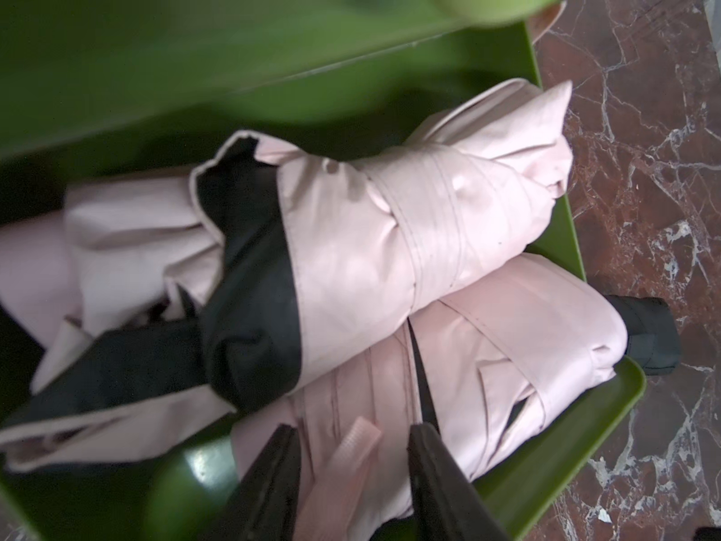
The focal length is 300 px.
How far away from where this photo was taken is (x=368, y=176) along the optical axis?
90 millimetres

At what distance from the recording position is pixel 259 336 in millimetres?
70

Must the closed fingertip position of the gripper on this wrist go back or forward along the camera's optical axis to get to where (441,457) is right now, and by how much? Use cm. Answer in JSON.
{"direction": "back", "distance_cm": 1.8}

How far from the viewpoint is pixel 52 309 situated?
69mm

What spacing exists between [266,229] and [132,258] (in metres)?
0.030

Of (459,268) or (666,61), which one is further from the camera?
(666,61)

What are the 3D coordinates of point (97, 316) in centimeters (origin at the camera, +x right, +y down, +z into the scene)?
(-5.9, 1.0, 6.6)

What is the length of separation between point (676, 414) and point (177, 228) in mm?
475

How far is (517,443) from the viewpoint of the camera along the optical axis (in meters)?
0.109

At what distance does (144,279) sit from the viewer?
2.65 inches

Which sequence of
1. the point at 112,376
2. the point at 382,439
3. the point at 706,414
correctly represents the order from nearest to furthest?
the point at 112,376 → the point at 382,439 → the point at 706,414

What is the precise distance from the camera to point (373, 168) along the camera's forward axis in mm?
92

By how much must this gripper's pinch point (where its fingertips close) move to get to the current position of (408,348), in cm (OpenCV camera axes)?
(1.9, -2.5, 0.8)

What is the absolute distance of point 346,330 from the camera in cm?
8.2

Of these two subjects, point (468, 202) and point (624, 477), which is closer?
point (468, 202)

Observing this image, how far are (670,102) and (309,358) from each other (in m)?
0.563

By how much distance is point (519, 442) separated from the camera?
109 millimetres

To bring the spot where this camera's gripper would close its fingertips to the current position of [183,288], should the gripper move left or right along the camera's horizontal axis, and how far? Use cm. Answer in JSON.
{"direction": "left", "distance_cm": 3.9}

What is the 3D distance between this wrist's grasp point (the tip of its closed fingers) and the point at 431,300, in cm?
4.9

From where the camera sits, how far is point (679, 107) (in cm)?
40.1

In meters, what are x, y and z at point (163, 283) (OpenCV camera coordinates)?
(-0.045, 0.003, 0.069)

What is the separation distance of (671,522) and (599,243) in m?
0.262

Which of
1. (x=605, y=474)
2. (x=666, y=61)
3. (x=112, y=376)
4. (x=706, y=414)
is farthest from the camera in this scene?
(x=666, y=61)

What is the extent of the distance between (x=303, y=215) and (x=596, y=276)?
1.121 ft

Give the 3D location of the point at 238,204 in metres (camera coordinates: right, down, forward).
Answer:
(-0.030, -0.015, 0.074)

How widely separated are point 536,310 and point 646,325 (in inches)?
8.17

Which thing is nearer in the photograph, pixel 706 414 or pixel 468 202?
pixel 468 202
